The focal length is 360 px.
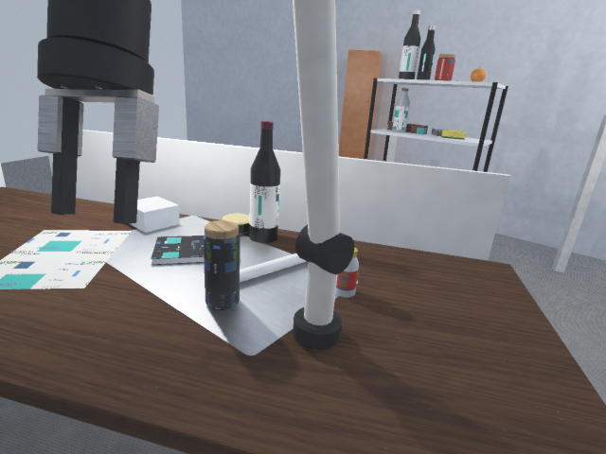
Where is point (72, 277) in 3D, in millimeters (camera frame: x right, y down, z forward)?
(-454, 100, 712)

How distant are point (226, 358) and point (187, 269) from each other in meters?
0.302

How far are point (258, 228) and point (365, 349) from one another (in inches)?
17.99

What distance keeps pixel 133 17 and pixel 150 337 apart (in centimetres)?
45.3

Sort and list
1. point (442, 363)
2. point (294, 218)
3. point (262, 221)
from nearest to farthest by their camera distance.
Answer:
point (442, 363) → point (262, 221) → point (294, 218)

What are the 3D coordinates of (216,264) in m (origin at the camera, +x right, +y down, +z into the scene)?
(-0.145, 0.062, 0.603)

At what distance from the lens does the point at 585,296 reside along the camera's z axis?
7.637 feet

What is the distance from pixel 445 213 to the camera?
1.123 m

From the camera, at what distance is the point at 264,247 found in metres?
0.912

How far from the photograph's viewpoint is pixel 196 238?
0.896 meters

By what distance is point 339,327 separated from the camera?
0.564m

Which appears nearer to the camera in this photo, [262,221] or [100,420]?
[100,420]

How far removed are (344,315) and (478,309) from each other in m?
0.271

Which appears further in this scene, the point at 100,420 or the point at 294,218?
the point at 294,218

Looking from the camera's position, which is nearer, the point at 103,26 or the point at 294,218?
the point at 103,26

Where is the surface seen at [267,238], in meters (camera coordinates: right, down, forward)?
(-0.092, 0.031, 0.935)

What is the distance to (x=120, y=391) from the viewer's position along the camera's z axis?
460 millimetres

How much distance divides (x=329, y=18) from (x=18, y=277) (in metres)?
0.732

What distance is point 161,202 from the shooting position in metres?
1.009

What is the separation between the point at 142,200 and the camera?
3.326 feet

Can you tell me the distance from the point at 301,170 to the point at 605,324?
2.037 meters

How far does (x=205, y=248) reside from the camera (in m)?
0.603

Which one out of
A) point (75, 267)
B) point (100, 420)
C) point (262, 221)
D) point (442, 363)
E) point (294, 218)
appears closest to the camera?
point (100, 420)
